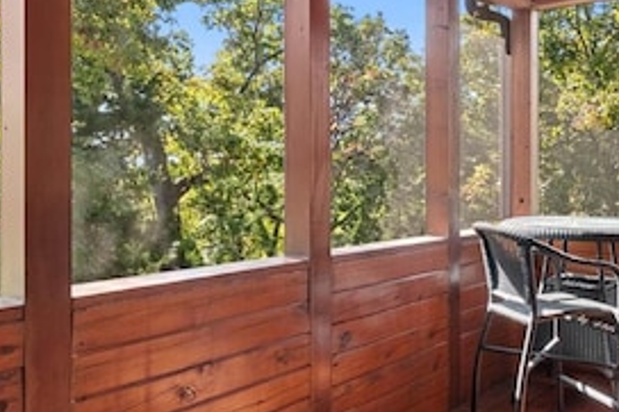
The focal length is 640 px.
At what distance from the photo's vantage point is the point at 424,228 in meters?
3.25

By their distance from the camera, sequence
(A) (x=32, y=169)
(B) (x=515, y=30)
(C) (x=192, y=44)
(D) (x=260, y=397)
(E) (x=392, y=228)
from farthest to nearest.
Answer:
(B) (x=515, y=30) > (E) (x=392, y=228) > (C) (x=192, y=44) > (D) (x=260, y=397) > (A) (x=32, y=169)

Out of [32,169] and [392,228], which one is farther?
[392,228]

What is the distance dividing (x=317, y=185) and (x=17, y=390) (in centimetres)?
119

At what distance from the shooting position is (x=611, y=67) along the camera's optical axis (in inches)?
148

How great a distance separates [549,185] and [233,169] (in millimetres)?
2150

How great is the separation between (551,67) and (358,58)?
1456mm

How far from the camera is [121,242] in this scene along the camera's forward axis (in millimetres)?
2231

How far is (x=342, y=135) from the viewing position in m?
3.04

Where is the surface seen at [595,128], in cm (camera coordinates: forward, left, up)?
(380, -177, 48)

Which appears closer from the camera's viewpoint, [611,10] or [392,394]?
[392,394]

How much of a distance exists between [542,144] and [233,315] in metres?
2.61

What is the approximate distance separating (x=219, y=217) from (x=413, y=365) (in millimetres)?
1108

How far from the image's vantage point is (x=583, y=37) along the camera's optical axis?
12.9 ft

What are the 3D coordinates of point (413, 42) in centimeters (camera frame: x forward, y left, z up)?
(332, -56, 88)

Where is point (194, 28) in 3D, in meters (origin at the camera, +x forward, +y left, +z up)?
(2.75, 0.48, 0.77)

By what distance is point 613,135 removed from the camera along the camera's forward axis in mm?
3723

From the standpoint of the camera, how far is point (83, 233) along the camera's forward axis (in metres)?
2.03

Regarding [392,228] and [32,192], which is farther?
[392,228]

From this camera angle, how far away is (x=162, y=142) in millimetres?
2584

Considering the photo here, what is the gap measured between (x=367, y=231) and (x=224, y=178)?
2.40ft

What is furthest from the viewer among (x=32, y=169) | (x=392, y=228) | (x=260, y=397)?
(x=392, y=228)

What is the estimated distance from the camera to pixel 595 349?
9.09 ft
